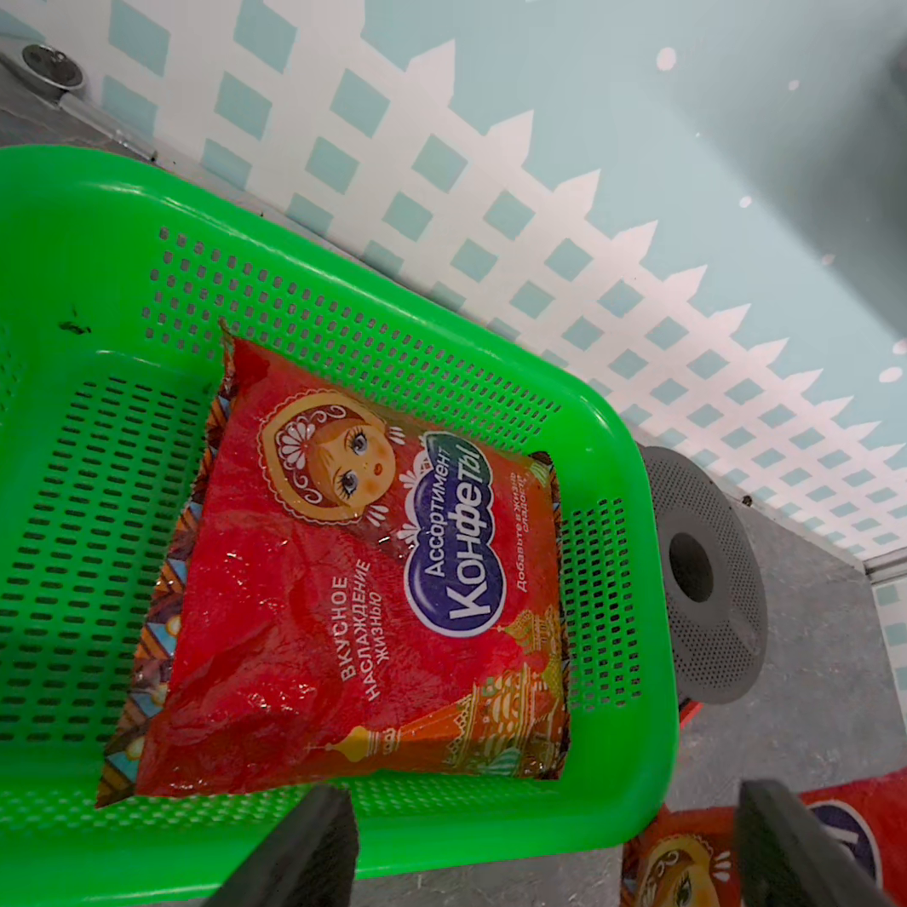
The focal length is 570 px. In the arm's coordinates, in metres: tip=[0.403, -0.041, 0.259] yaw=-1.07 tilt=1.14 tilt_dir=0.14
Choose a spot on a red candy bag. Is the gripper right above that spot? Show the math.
Red candy bag: pixel (355, 644)
Spot straight below the gripper: (213, 851)
Offset right in the picture ≈ 0.033 m
Offset up in the picture ≈ 0.083 m
Picture right, in the arm's axes = (cos(yaw), sin(yaw)) = (cos(-1.07), sin(-1.07)) = (0.480, -0.877)
Picture up, in the arm's axes = (-sin(yaw), cos(yaw)) = (0.877, 0.480)
Move = offset right * picture right + offset up * picture up = 0.033 * (0.480, -0.877) + 0.083 * (0.877, 0.480) = (0.089, 0.011) m
New position = tip + move = (0.403, -0.041) + (0.089, 0.011) = (0.492, -0.030) m
Distance to move = sqrt(0.089^2 + 0.011^2) = 0.090 m
Lined up (within 0.02 m)? 0.090 >= 0.02, so no
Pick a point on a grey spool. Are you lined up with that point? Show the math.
Grey spool: pixel (708, 559)
Spot straight below the gripper: (213, 851)
Offset right in the picture ≈ 0.311 m
Offset up in the picture ≈ 0.198 m
Picture right, in the arm's axes = (cos(yaw), sin(yaw)) = (cos(-1.07), sin(-1.07)) = (0.480, -0.877)
Picture up, in the arm's axes = (-sin(yaw), cos(yaw)) = (0.877, 0.480)
Move = offset right * picture right + offset up * picture up = 0.311 * (0.480, -0.877) + 0.198 * (0.877, 0.480) = (0.323, -0.178) m
New position = tip + move = (0.403, -0.041) + (0.323, -0.178) = (0.726, -0.219) m
Distance to move = sqrt(0.323^2 + (-0.178)^2) = 0.369 m
Lined up (within 0.02 m)? 0.369 >= 0.02, so no
